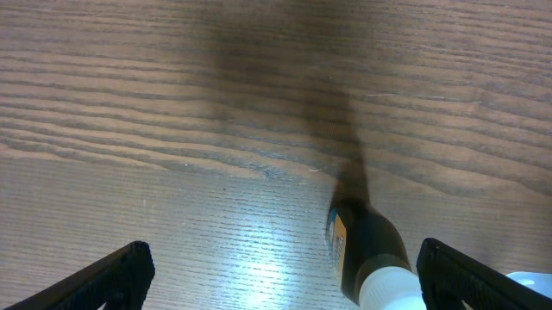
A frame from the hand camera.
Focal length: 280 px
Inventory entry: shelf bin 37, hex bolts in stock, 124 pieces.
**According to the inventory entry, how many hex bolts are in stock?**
124 pieces

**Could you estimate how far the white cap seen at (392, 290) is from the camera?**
10.3cm.

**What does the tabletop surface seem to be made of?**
It seems to be made of wood, or a wood-grain finish.

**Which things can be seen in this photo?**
Wood-grain surface, dark bottle-like object with a white top, two black gripper fingers, part of a pale object

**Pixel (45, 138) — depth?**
21.6cm.

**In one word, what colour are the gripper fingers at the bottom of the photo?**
Black

